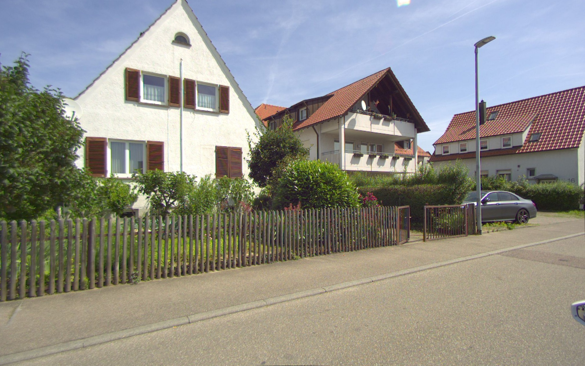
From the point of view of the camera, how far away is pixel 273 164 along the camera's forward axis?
1143cm

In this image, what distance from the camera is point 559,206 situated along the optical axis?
2032cm

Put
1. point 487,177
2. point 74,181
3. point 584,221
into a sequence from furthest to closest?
point 487,177 > point 584,221 > point 74,181

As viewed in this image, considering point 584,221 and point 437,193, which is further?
point 584,221

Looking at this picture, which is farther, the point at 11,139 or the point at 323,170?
the point at 323,170

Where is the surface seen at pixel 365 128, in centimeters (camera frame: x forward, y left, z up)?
(2122, -501, 384)

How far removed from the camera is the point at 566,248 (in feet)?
25.7

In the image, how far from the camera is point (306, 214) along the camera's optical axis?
720 cm

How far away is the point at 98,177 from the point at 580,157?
1202 inches

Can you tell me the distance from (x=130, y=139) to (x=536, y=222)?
1718 cm

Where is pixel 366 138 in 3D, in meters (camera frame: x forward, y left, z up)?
(24.57, -5.91, 3.64)

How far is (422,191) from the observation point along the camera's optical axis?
11.9 metres

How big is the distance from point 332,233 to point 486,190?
993 inches

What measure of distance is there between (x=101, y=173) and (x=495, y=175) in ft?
94.3

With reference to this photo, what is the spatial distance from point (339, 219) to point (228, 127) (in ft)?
28.1

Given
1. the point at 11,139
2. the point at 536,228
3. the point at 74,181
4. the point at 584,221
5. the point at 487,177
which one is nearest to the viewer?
the point at 11,139

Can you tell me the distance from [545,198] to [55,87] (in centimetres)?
2676

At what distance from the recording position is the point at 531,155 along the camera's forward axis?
23.6m

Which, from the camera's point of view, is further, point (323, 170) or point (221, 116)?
point (221, 116)

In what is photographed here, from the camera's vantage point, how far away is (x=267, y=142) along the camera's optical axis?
38.1 feet

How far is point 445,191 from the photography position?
441 inches

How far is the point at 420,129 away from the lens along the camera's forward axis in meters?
24.6

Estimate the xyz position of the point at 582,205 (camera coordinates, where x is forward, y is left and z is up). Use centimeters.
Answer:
(1938, -1856, -124)
